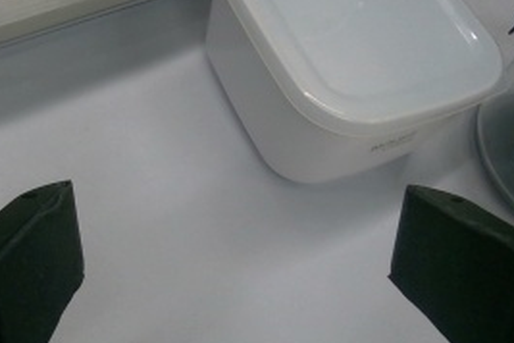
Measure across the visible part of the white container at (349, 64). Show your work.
Physical span ≈ 12.7 cm
Edge pixels: (222, 84), (497, 84)
Span in pixels = 497 - 222 = 275 px
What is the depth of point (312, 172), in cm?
20.0
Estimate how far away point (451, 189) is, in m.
0.235
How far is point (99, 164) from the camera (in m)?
0.204
